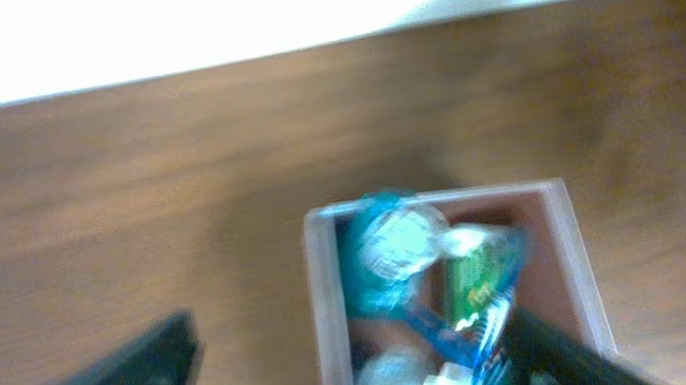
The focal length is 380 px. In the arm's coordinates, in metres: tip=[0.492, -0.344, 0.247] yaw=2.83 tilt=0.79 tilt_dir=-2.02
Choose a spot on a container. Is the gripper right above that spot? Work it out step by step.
Container: at (327, 322)
Where the gripper would land: (312, 322)
Error right in the picture: about 0.006 m
Error up in the picture: about 0.000 m
Picture right, in the arm's axes = (cos(yaw), sin(yaw)) = (cos(2.83), sin(2.83)) = (-0.952, 0.307)
Picture up, in the arm's axes = (-sin(yaw), cos(yaw)) = (-0.307, -0.952)
Move = error right * picture right + error up * picture up = 0.006 * (-0.952, 0.307) + 0.000 * (-0.307, -0.952) = (-0.006, 0.002) m
Goal = tip + move = (0.492, -0.344) + (-0.006, 0.002) = (0.486, -0.342) m
Length of the move = sqrt((-0.006)^2 + 0.002^2) = 0.006 m
Lined up (within 0.02 m)? 0.006 < 0.02, so yes
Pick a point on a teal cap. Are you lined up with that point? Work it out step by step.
Teal cap: at (386, 247)
Where the gripper would land: (312, 322)
Error right in the picture: about 0.025 m
Error up in the picture: about 0.034 m
Picture right, in the arm's axes = (cos(yaw), sin(yaw)) = (cos(2.83), sin(2.83)) = (-0.952, 0.307)
Picture up, in the arm's axes = (-sin(yaw), cos(yaw)) = (-0.307, -0.952)
Move = error right * picture right + error up * picture up = 0.025 * (-0.952, 0.307) + 0.034 * (-0.307, -0.952) = (-0.034, -0.025) m
Goal = tip + move = (0.492, -0.344) + (-0.034, -0.025) = (0.458, -0.369) m
Length of the move = sqrt((-0.034)^2 + (-0.025)^2) = 0.042 m
Lined up (within 0.02 m)? 0.042 >= 0.02, so no
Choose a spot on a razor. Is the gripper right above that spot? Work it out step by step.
Razor: at (432, 327)
Where the gripper would land: (312, 322)
Error right in the picture: about 0.107 m
Error up in the picture: about -0.003 m
Picture right, in the arm's axes = (cos(yaw), sin(yaw)) = (cos(2.83), sin(2.83)) = (-0.952, 0.307)
Picture up, in the arm's axes = (-sin(yaw), cos(yaw)) = (-0.307, -0.952)
Move = error right * picture right + error up * picture up = 0.107 * (-0.952, 0.307) + (-0.003) * (-0.307, -0.952) = (-0.101, 0.036) m
Goal = tip + move = (0.492, -0.344) + (-0.101, 0.036) = (0.391, -0.308) m
Length of the move = sqrt((-0.101)^2 + 0.036^2) = 0.107 m
Lined up (within 0.02 m)? 0.107 >= 0.02, so no
